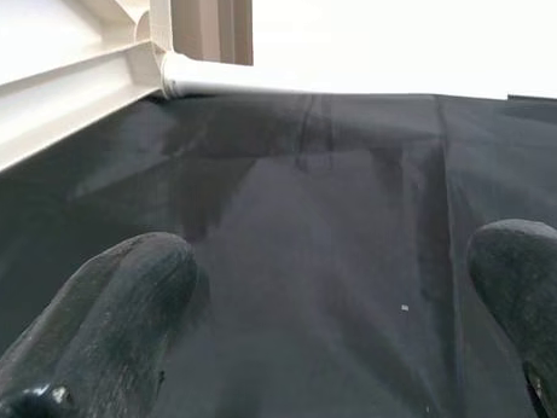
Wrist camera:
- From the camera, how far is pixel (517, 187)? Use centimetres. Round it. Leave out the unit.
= 24
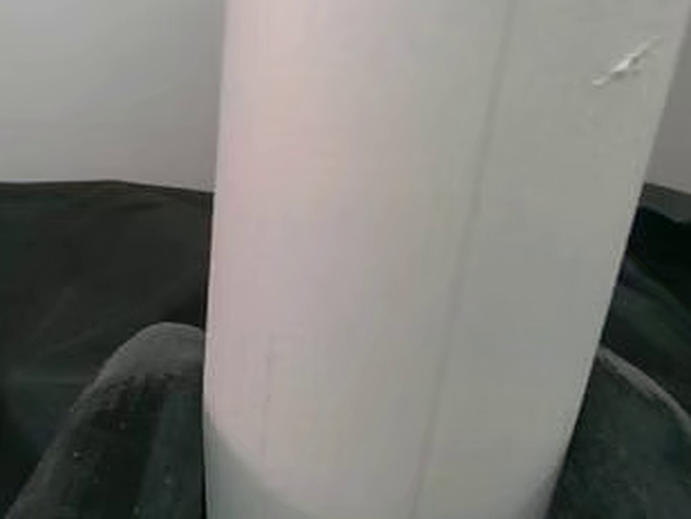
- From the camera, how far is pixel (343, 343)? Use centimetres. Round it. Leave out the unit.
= 6
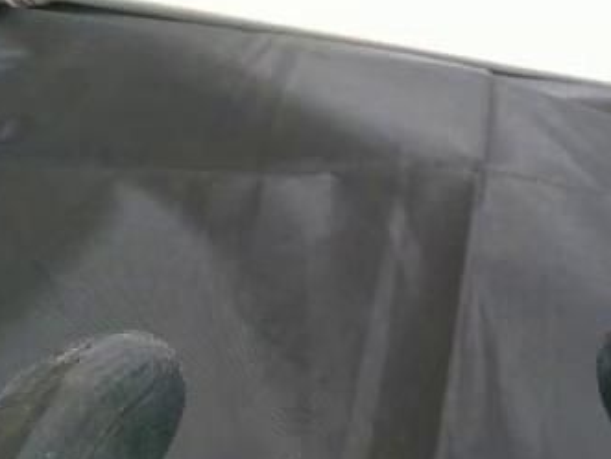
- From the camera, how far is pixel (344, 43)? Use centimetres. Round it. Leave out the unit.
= 39
